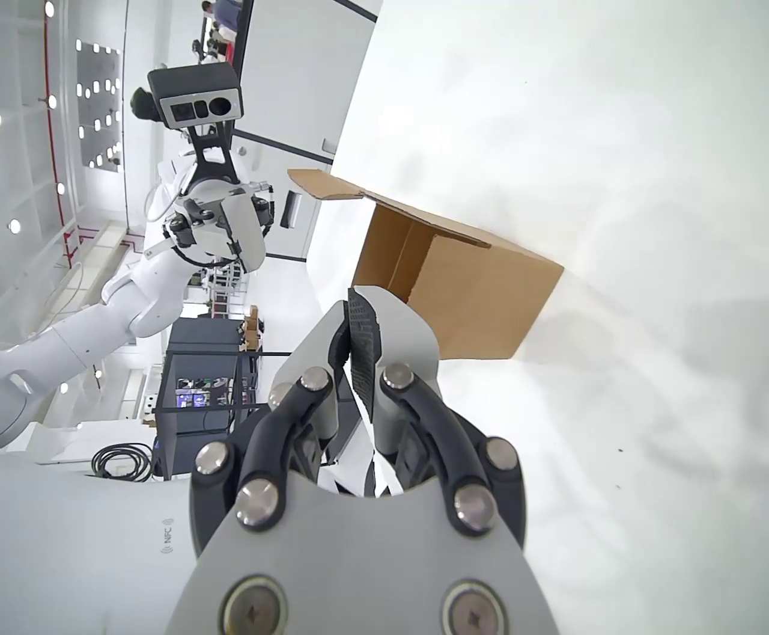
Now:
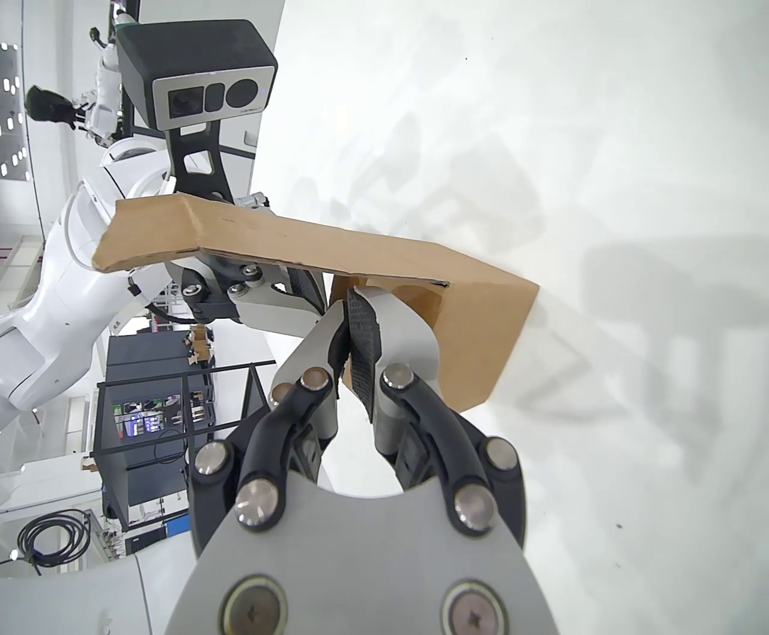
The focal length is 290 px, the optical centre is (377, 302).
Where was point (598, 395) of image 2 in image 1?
[604, 350]
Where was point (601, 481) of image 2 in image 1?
[602, 422]
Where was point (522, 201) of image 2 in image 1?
[556, 198]
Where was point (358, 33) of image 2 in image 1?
[435, 62]
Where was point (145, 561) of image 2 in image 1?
hidden
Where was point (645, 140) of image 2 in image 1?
[651, 152]
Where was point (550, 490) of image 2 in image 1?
[561, 432]
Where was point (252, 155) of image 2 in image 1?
[329, 161]
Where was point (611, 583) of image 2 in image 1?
[608, 513]
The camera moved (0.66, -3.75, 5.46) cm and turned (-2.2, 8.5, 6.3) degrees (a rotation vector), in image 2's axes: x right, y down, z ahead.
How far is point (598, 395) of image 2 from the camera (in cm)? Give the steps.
In image 1: (604, 350)
Lens distortion: too large to triangulate
Depth ≈ 13.6 cm
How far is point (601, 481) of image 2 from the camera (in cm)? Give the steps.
In image 1: (602, 422)
Lens distortion: too large to triangulate
Depth ≈ 13.4 cm
